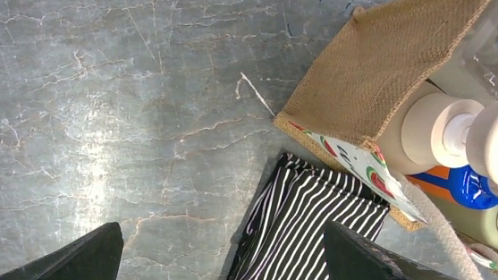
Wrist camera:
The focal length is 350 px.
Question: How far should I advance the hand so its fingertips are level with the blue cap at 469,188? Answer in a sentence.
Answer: The forward distance from the fingertips along the approach axis to the blue cap at 469,188 is 7.6 cm.

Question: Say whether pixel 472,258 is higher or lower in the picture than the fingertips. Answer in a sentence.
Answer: Pixel 472,258 is lower in the picture.

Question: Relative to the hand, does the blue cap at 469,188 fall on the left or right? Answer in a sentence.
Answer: The blue cap at 469,188 lies to the gripper's right.

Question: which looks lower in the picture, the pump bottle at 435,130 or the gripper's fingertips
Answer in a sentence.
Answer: The gripper's fingertips are lower in the picture.

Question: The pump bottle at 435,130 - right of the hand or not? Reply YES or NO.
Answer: YES

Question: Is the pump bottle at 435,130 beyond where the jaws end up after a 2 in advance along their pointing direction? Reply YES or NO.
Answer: YES

